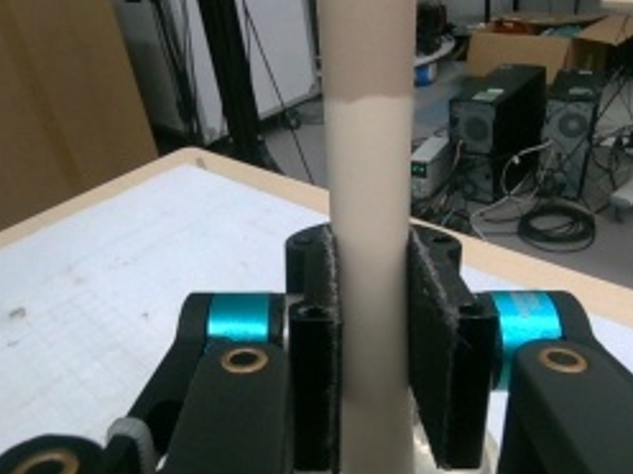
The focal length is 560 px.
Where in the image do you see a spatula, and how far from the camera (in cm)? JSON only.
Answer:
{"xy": [368, 138], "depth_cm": 8.6}

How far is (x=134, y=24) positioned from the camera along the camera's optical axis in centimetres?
234.9

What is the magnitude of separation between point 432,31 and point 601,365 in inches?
134.71

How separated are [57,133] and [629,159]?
80.37 inches

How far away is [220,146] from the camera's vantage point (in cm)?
205.6

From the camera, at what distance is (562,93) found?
1.706 meters

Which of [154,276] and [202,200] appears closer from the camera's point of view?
[154,276]

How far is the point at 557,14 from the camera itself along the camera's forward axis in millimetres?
3082

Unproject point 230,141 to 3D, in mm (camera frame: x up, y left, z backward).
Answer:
(298, 266, -1739)

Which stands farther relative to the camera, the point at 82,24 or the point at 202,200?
the point at 82,24

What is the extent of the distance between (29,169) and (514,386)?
2.203 m

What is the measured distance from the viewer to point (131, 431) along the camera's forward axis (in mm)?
64

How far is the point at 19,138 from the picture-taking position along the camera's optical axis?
1.927m

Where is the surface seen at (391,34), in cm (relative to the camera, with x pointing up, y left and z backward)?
(3.0, -1.1, -8.3)

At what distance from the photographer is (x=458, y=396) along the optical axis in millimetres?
77

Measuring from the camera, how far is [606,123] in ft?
7.261

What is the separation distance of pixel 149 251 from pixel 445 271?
630 millimetres
